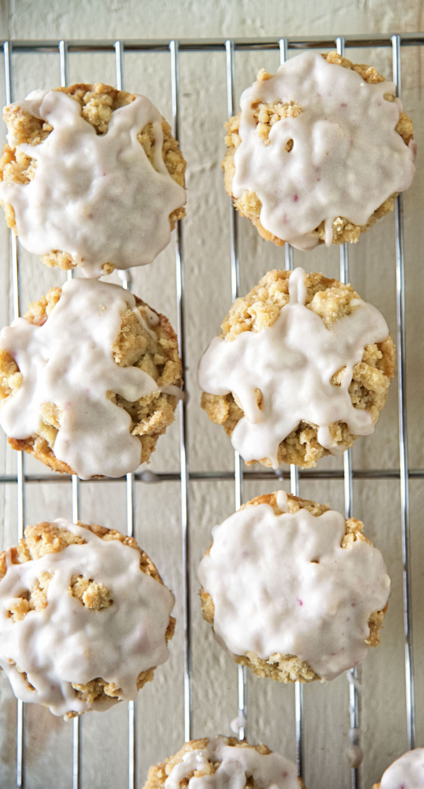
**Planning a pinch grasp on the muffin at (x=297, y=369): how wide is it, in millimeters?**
72 mm.

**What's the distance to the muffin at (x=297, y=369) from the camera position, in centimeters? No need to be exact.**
39 cm.

